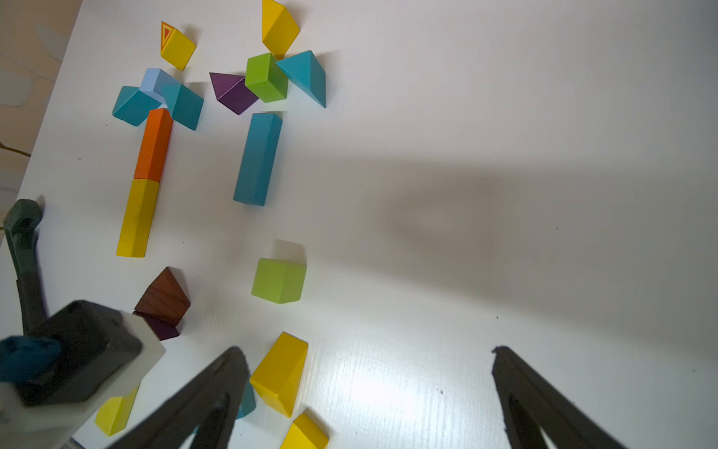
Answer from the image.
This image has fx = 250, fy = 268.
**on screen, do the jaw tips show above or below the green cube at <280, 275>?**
Below.

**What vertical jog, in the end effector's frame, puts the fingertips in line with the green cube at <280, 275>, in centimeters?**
Down by 4.1cm.

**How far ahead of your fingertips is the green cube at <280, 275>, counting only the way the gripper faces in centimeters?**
About 10.3cm.

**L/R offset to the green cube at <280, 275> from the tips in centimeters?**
Left by 6.7cm.

